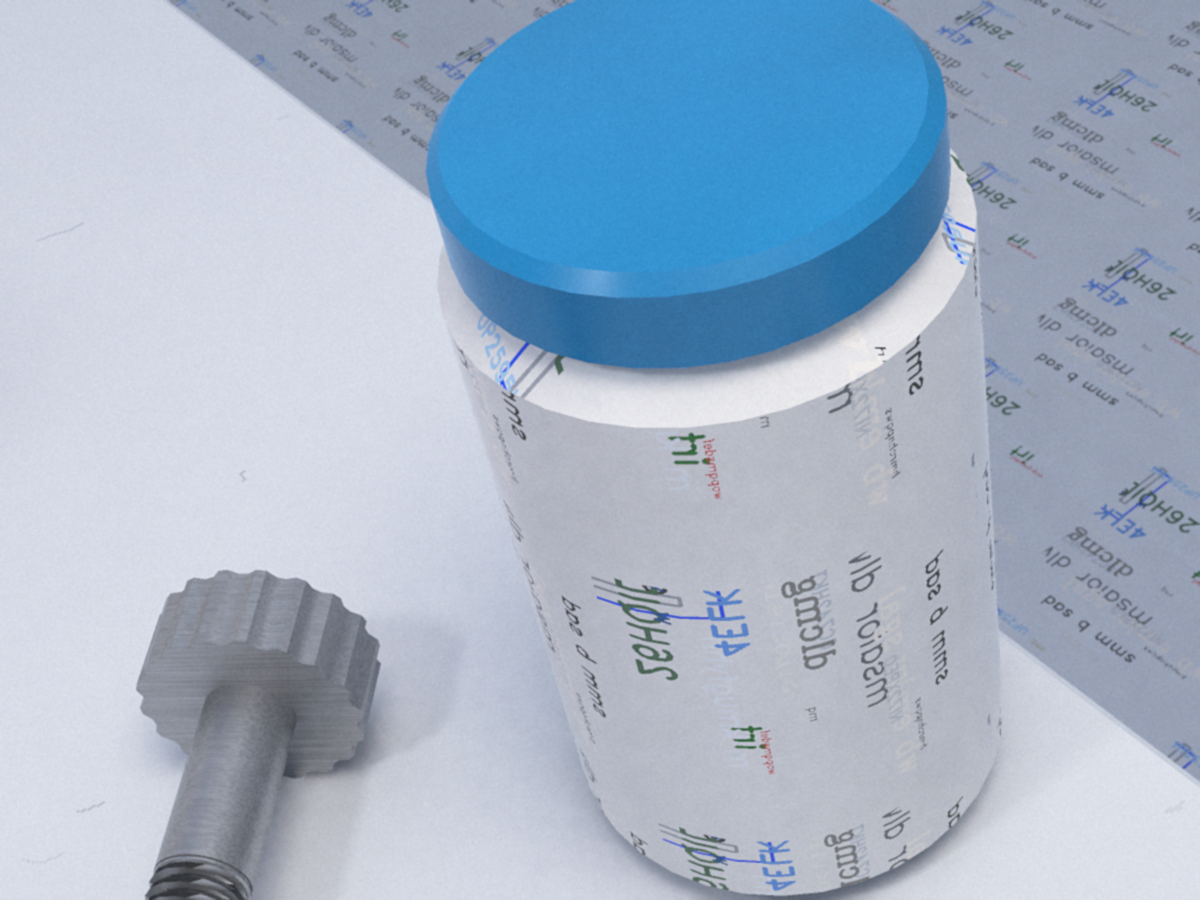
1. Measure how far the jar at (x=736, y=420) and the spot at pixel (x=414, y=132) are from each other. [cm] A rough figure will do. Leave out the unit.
185
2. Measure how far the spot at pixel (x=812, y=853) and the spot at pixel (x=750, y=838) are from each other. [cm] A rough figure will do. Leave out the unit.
1
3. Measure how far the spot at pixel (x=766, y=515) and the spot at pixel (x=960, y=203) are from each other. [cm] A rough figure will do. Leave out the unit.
5
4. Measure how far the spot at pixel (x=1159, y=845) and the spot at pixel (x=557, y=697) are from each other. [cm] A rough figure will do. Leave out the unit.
10
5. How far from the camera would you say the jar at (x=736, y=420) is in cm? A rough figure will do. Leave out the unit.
23
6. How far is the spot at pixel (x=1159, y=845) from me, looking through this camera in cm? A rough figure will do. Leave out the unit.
31
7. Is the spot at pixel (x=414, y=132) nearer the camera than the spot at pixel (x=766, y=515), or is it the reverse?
spot at pixel (x=766, y=515)
